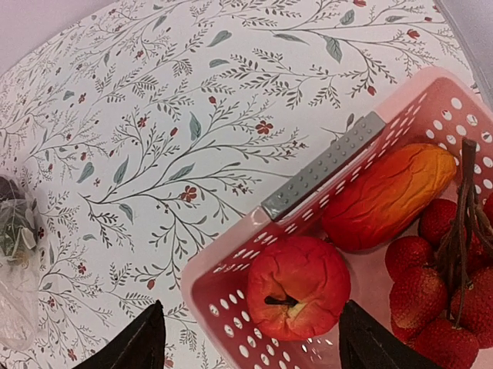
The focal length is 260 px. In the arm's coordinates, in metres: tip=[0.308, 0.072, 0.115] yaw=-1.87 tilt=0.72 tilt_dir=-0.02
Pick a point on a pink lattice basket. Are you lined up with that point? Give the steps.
Pink lattice basket: at (434, 108)
Spot straight below the gripper: (270, 296)
Offset right in the image ≈ 0.119 m
Offset up in the image ≈ 0.110 m
Image right, in the arm's axes = (cos(yaw), sin(yaw)) = (cos(-1.87), sin(-1.87)) = (-0.295, -0.956)
Image up, in the arm's axes = (-sin(yaw), cos(yaw)) = (0.956, -0.295)
Move = offset right * image right + offset up * image up = 0.119 * (-0.295, -0.956) + 0.110 * (0.956, -0.295) = (0.070, -0.146) m
New position = tip + move = (0.308, 0.072) + (0.070, -0.146) = (0.378, -0.074) m
Distance to move = sqrt(0.070^2 + (-0.146)^2) = 0.162 m
Lined up (within 0.02 m)? 0.162 >= 0.02, so no
